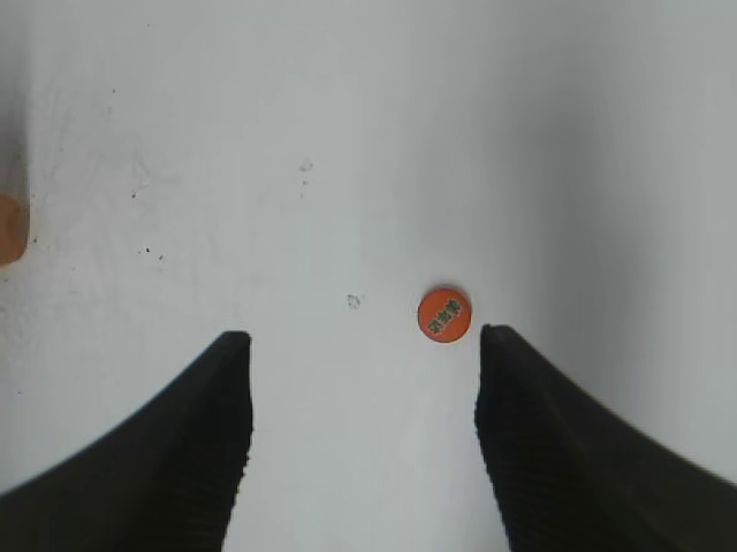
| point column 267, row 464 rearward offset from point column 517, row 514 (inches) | 9.4 |
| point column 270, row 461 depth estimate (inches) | 13.2 |
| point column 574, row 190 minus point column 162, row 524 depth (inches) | 9.1 |
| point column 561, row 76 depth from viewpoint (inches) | 11.8 |
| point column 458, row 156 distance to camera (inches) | 12.3 |
